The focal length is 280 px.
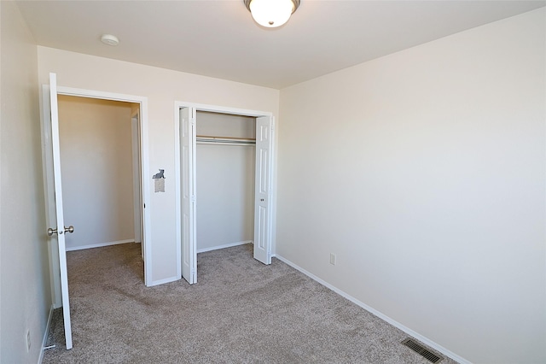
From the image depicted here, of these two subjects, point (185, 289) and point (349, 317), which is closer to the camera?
point (349, 317)

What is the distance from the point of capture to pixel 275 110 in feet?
13.3

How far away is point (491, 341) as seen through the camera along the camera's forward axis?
6.63 feet

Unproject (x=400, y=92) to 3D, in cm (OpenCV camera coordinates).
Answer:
(114, -80, 251)

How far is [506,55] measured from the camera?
188cm

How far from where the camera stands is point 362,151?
288 cm

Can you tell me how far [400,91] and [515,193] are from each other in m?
1.20

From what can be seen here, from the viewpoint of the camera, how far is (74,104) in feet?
13.7

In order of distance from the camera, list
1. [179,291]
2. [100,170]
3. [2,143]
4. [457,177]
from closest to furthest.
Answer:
[2,143] → [457,177] → [179,291] → [100,170]

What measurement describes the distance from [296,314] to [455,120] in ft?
7.34

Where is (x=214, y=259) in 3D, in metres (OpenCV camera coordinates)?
(-0.87, 1.15, 4.16)

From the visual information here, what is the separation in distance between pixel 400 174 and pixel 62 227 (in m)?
2.79

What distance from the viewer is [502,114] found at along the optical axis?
192 cm

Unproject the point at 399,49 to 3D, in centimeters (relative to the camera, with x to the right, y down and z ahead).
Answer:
(110, -115, 244)

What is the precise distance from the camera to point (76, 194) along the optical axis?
4.34 meters

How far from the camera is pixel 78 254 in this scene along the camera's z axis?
4.25 metres

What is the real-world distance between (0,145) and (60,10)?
3.57 ft

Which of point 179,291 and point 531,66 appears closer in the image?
point 531,66

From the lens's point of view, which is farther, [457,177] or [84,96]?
[84,96]

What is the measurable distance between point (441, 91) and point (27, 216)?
3.20 meters

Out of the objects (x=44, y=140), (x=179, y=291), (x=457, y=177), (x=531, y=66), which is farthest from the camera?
(x=179, y=291)

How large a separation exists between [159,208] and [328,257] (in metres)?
2.09

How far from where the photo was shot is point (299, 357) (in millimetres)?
2207
